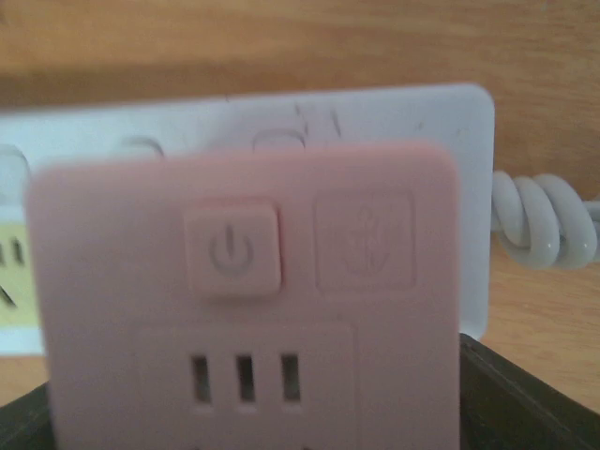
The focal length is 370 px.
Question: Along the viewing direction, how far away is point 556,343? A rough figure will do.
Answer: 6in

Question: Point 510,391 vs point 474,232: is the first one farther from the camera? Yes or no?
Answer: no

Question: Which one's nearer, point 233,147 or point 263,50?
Answer: point 233,147

Question: From where this photo was taken, how far away is point 184,37? A rough figure will do.
Answer: 5in

Question: Would you say point 528,249 lies more than 2in from where the camera is? Yes or no?
Answer: yes

Question: I want to know how far point 528,249 is from point 233,147. A rough figure will do.
Answer: 4in

